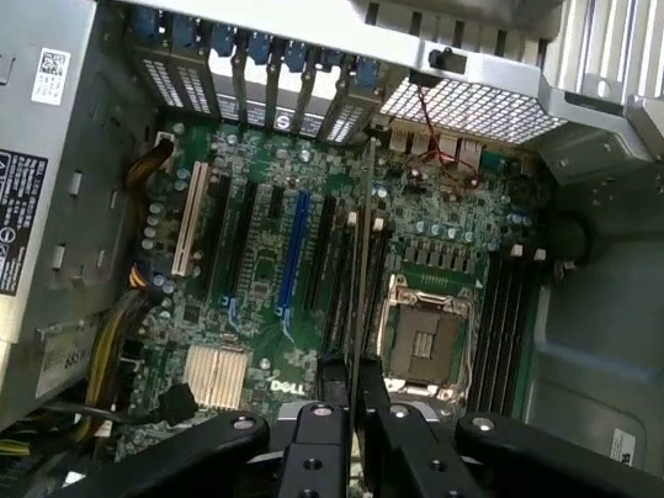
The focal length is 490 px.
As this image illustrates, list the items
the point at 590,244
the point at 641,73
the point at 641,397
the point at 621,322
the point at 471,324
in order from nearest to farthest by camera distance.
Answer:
the point at 641,397 < the point at 621,322 < the point at 590,244 < the point at 471,324 < the point at 641,73

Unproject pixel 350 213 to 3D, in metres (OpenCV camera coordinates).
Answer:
(0.014, -0.027, 0.371)

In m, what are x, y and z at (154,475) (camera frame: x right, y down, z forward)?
(-0.030, 0.039, 0.082)

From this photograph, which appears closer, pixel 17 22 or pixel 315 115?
pixel 17 22

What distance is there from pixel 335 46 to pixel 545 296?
0.280 meters

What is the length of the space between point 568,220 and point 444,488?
0.354m

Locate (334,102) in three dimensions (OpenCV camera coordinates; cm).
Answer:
(0.1, -8.9, 29.5)

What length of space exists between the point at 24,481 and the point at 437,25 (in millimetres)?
465

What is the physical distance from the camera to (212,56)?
0.881 feet

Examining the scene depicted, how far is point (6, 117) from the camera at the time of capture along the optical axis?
21.2cm

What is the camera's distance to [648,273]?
0.296 m

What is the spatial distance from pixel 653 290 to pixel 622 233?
52 mm

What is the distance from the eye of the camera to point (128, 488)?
0.255 ft

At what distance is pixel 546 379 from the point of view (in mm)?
383

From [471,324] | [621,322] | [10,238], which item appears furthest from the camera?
[471,324]

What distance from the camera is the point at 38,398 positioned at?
0.257 meters

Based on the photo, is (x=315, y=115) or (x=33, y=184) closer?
(x=33, y=184)

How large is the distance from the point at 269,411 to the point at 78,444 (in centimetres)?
13.6

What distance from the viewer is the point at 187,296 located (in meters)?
0.367

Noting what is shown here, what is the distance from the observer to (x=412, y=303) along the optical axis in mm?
390

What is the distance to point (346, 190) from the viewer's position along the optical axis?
388 mm

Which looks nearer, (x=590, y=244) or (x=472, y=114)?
(x=472, y=114)

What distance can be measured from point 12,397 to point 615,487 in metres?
0.247
